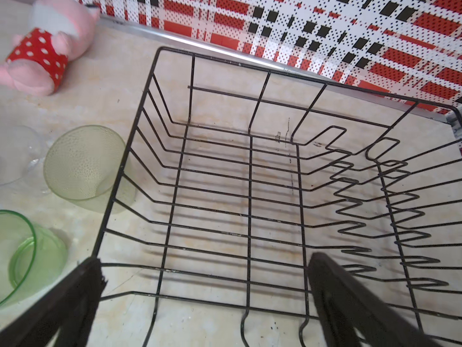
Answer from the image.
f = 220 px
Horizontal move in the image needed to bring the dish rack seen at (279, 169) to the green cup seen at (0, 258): left.
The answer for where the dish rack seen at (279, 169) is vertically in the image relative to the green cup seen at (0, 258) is up.
